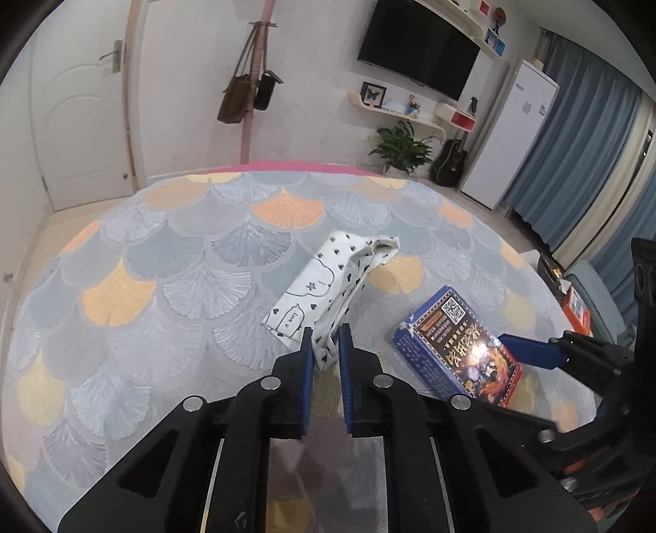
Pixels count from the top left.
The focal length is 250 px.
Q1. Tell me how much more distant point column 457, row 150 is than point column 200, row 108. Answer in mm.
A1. 977

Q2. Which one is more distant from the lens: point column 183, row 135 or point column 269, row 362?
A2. point column 183, row 135

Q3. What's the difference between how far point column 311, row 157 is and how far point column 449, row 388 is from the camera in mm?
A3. 1570

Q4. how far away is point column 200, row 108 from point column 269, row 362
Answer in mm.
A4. 1535

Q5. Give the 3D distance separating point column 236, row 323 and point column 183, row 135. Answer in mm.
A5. 1552

